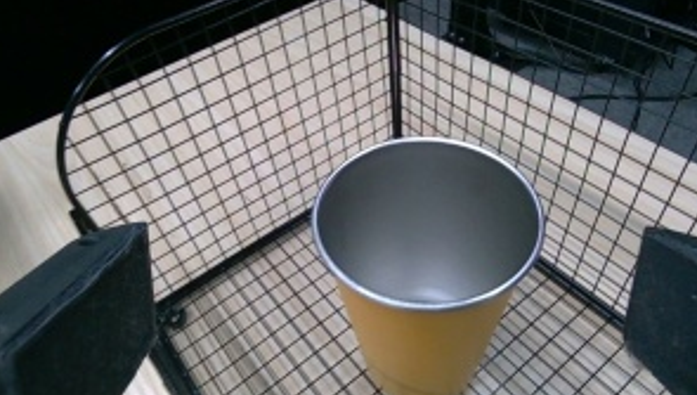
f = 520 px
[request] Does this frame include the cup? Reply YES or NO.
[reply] YES
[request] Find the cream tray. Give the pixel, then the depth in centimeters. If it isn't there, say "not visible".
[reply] not visible
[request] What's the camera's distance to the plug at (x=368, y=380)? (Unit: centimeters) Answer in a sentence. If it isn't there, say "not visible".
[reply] not visible
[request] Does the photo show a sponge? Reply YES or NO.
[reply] NO
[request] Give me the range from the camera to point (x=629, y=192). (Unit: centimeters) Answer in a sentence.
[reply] I'd say 34.5cm.
